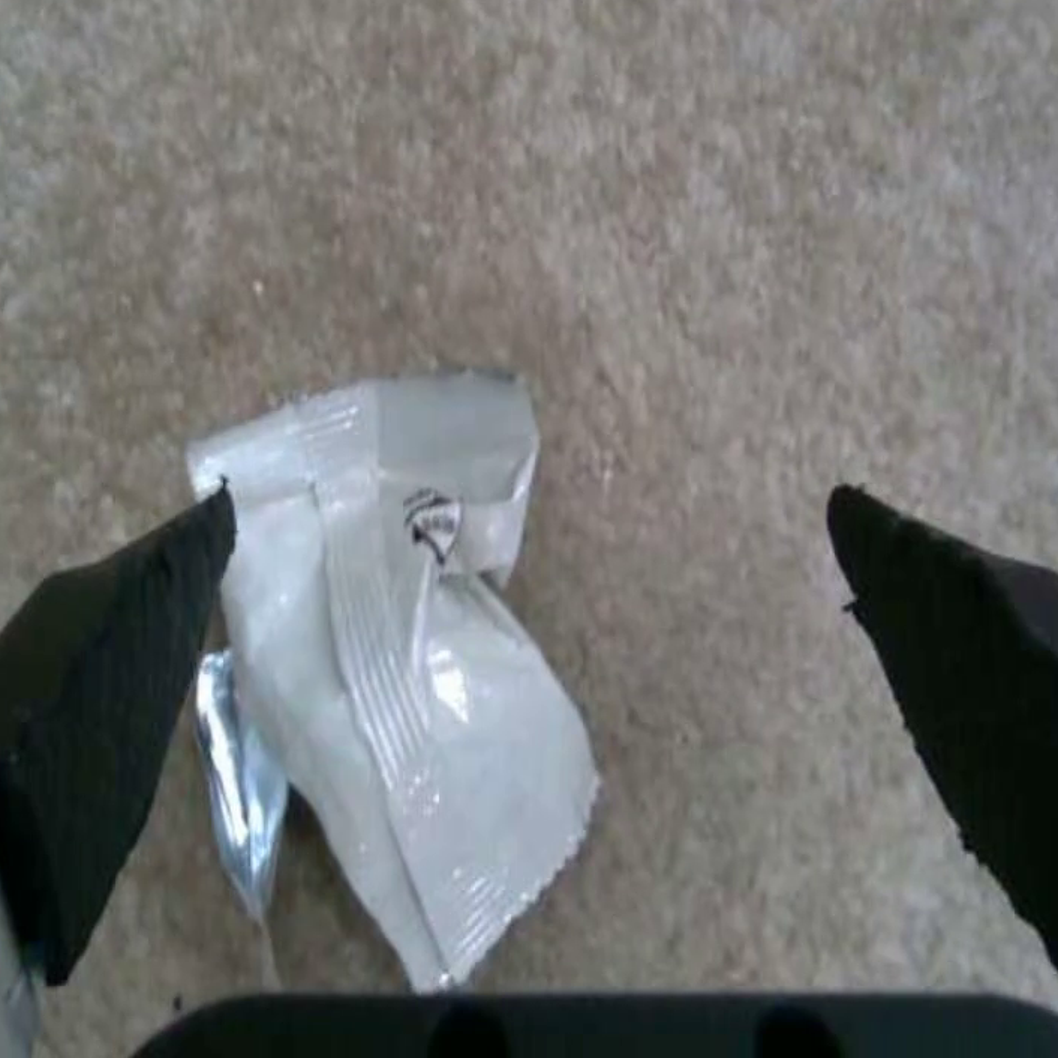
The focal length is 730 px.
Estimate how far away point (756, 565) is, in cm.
16.1
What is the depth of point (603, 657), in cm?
15.1
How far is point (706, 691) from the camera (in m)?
0.153
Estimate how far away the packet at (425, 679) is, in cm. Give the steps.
Actual span ≈ 5.1 cm
Edges: (252, 719), (538, 653)
Span in the image = √((538 - 252)² + (719 - 653)²) = 294 px
Distance from the camera = focal length · actual span / span in the image = 730 · 5.1 / 294 = 12.7 cm
